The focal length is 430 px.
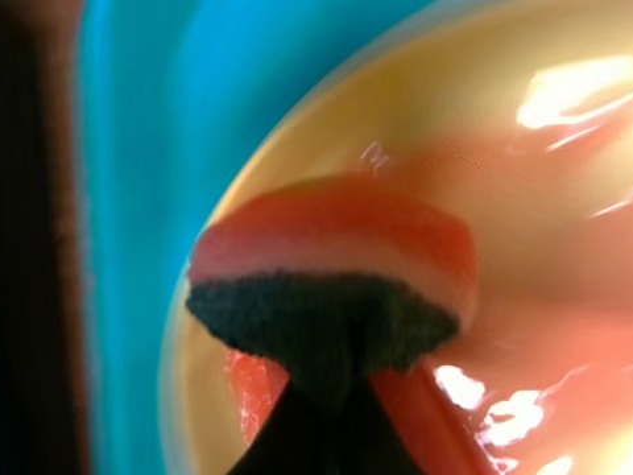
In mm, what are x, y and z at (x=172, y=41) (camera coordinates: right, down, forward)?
(-34, -47, 103)

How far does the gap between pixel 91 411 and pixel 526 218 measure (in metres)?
0.14

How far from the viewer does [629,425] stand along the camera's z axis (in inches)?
3.52

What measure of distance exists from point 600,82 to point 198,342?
11.0 cm

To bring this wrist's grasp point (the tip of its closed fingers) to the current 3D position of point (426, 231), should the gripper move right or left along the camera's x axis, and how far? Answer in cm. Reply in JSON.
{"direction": "right", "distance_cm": 2.2}

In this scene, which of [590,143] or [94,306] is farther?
[94,306]

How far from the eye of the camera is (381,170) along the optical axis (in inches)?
3.64

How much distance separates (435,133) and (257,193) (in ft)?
0.14

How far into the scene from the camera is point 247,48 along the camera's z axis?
0.327ft

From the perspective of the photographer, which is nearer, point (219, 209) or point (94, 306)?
point (219, 209)

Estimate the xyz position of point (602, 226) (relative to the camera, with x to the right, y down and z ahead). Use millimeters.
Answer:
(56, -2, 82)

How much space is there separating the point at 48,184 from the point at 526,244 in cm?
12.9

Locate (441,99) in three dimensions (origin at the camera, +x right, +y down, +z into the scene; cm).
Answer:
(2.5, -2.8, 8.6)

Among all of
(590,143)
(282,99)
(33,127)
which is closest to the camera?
(590,143)

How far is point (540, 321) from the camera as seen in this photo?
90 mm

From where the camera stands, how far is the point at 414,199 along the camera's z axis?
0.09 meters

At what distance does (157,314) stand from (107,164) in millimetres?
44

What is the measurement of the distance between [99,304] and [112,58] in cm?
6.8

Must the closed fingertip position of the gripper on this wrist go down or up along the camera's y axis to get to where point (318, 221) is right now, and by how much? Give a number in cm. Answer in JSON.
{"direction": "up", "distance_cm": 3.8}

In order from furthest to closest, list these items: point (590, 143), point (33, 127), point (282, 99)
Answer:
1. point (33, 127)
2. point (282, 99)
3. point (590, 143)

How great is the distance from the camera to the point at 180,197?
0.11m

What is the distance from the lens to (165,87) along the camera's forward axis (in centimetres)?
10.7

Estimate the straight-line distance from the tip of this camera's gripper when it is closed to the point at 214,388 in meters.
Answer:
0.04

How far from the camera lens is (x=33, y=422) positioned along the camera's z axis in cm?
14.6

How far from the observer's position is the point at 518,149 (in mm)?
83

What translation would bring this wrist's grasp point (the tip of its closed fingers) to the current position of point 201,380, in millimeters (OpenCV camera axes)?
(-34, 6, 24)

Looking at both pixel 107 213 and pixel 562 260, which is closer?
pixel 562 260
